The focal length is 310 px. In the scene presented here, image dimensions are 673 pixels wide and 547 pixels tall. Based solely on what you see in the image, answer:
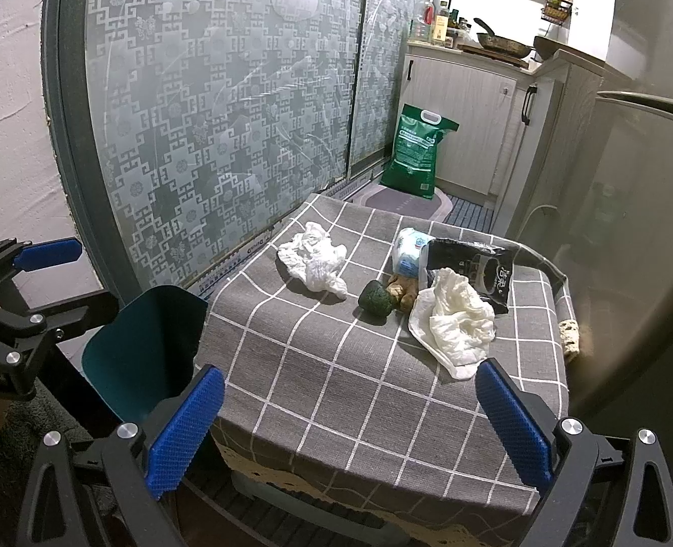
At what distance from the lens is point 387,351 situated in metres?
0.195

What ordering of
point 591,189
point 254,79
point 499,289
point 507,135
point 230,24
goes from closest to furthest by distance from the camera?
1. point 499,289
2. point 591,189
3. point 230,24
4. point 254,79
5. point 507,135

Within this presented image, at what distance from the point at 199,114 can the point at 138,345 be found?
450mm

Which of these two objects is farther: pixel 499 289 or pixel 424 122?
pixel 424 122

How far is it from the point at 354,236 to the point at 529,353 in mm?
201

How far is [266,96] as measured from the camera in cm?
64.7

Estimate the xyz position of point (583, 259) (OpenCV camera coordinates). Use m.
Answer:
(0.276, -0.016, 0.267)

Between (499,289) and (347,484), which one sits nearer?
(347,484)

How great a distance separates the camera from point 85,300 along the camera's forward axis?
0.114 m

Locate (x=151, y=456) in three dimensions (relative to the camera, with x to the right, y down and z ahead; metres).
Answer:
(-0.047, 0.046, 0.058)

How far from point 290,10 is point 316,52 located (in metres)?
0.177

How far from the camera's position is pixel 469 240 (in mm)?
291

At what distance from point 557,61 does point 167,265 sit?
89.6cm

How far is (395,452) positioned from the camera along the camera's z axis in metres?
0.167

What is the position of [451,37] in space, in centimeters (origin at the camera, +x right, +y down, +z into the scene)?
(54.5, -115.5, 110.7)

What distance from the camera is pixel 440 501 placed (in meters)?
0.150

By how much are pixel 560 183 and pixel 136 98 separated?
0.764 m

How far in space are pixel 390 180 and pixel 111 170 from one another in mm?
1244

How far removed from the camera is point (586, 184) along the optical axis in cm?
31.0

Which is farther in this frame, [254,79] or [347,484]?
[254,79]

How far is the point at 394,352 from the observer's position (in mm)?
195

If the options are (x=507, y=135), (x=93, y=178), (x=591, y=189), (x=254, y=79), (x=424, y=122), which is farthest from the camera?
(x=424, y=122)

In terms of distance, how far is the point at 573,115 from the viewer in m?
0.372
